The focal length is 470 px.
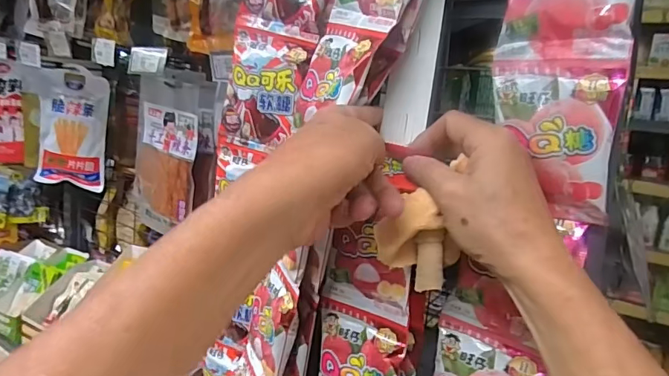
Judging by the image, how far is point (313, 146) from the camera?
271mm

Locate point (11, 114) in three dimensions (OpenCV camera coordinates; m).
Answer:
(-0.764, -0.175, 1.101)

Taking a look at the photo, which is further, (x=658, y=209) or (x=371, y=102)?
(x=658, y=209)

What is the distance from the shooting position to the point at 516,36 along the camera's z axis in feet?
1.14

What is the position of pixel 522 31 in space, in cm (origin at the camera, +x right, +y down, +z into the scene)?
(13.8, -11.5, 34.2)

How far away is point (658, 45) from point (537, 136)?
5.407 feet

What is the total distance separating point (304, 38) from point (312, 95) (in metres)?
0.07

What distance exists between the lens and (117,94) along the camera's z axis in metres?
1.13

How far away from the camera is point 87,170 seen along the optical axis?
1.03 m

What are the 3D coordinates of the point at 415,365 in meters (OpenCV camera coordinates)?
(0.072, 0.157, 0.412)

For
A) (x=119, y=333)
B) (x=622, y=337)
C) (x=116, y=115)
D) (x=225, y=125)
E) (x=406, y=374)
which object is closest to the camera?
(x=119, y=333)

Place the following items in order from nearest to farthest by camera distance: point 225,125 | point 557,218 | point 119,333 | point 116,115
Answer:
point 119,333 < point 557,218 < point 225,125 < point 116,115

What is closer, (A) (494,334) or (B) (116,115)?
(A) (494,334)

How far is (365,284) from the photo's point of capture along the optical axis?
1.319 feet

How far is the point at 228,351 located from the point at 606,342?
1.330 feet

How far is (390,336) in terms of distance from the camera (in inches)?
15.44

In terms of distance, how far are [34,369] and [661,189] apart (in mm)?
1903

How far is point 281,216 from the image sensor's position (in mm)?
241

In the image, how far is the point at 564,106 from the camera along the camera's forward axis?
0.33m

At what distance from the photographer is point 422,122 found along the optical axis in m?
0.38

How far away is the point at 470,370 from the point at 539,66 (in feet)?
0.80

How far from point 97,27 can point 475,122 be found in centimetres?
87.4
